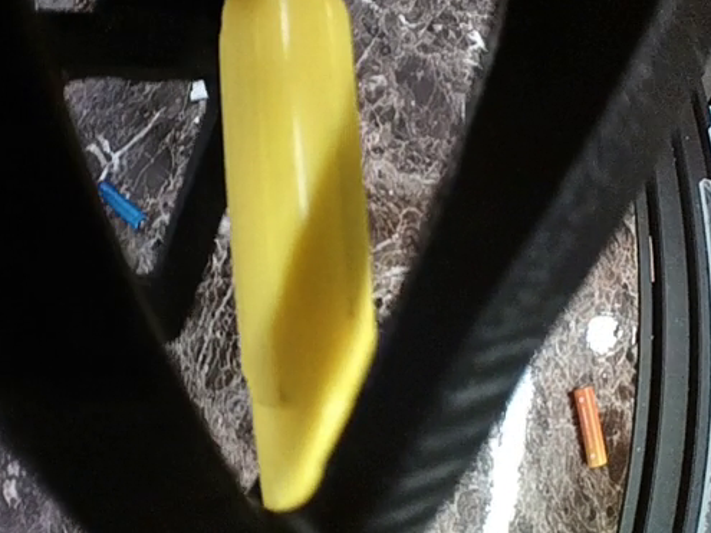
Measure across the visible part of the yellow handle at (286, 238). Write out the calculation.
Physical size ~ 1.6 cm
Endpoints: (232, 243), (367, 233)
Apparent size = sqrt((367 - 232)**2 + (243 - 233)**2) = 135 px
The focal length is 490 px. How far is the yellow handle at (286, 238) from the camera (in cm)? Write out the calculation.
Distance from the camera = focal length * physical size / apparent size = 490 * 1.6 / 135 = 5.8 cm
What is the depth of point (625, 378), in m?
0.222
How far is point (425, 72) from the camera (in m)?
0.309
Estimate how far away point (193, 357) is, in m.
0.245
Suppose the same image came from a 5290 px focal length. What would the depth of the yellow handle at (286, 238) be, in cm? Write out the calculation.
Distance from the camera = focal length * physical size / apparent size = 5290 * 1.6 / 135 = 62.7 cm
